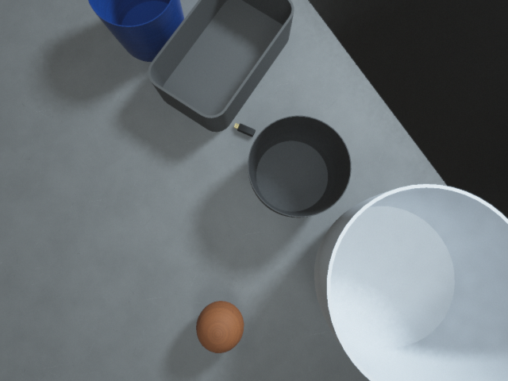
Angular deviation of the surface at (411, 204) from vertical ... 10°
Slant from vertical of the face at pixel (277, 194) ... 90°
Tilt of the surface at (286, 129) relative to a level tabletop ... 82°
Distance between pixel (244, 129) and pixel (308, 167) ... 11.9 cm
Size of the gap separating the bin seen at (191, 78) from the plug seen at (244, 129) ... 0.8 cm
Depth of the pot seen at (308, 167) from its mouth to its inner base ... 7.7 cm
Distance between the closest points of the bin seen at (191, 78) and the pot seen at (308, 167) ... 6.3 cm
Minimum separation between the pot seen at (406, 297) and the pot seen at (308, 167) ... 1.9 cm
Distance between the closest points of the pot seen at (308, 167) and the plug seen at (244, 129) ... 3.0 cm
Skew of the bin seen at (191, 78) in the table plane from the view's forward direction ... 32°
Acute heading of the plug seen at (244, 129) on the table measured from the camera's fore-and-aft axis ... 67°
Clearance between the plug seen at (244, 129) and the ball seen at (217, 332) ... 25.5 cm
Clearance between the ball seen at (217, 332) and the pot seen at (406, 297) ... 10.8 cm
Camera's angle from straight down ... 8°
